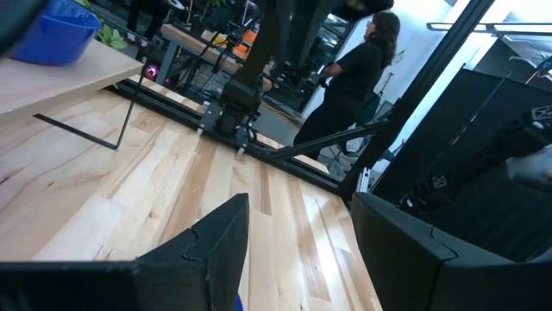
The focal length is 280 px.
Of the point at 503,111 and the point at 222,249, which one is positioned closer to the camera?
the point at 222,249

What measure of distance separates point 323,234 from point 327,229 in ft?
0.096

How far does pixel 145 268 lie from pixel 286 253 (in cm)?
44.6

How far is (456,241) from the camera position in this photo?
0.220ft

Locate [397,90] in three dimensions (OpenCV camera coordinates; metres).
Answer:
(1.699, -0.972, 3.967)

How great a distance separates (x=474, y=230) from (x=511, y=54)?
2.641 m

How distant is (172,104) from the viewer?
0.710 meters

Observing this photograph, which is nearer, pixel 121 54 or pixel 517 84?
pixel 121 54

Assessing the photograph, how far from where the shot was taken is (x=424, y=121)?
2.941 metres

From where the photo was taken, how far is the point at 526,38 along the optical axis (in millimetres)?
3274

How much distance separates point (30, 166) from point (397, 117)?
70.8 cm

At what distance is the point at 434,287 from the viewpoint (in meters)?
0.061

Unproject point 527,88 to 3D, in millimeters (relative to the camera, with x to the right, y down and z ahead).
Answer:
(1905, -534, 2110)

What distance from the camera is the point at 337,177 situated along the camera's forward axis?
84.3 cm

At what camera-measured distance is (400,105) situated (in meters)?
0.681

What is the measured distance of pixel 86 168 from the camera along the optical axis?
1.292 feet

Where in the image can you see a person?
(358, 70)

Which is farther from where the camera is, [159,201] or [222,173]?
[222,173]
